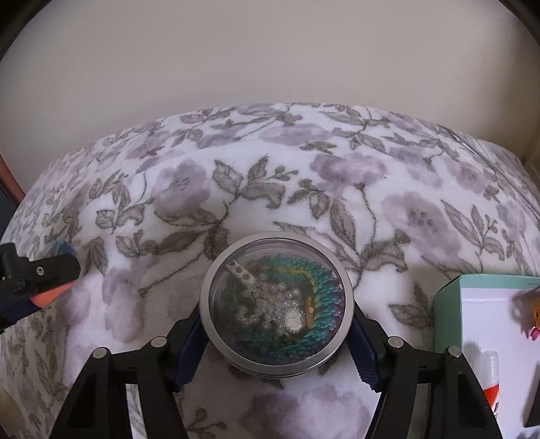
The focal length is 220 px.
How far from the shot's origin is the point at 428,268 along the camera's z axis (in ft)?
0.39

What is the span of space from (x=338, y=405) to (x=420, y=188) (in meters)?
0.18

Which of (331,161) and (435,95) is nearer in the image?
(331,161)

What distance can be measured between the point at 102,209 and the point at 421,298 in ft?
1.02

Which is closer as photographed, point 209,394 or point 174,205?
point 209,394

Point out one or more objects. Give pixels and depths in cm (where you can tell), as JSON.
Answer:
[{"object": "toy knife", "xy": [51, 296]}, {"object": "mint-green box", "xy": [449, 303], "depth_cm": 8.5}, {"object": "blanket", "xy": [271, 185], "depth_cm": 18.0}, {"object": "round metal tin", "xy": [276, 303], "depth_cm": 9.2}, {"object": "orange label", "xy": [492, 395]}]

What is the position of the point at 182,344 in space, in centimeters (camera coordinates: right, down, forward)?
(-3.5, 4.8, 7.1)

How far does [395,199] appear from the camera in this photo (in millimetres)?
159

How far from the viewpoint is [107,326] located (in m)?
0.12

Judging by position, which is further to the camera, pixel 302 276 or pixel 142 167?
pixel 142 167

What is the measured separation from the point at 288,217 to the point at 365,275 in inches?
2.66

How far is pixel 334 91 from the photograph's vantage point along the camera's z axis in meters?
0.28

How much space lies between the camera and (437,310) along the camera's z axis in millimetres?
95

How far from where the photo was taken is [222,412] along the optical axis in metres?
0.08

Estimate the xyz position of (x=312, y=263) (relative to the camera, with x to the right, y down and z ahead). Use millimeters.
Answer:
(20, 21, 102)

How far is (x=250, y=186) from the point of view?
183 mm

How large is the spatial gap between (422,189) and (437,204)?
2.1cm

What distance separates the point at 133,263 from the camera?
0.488 feet
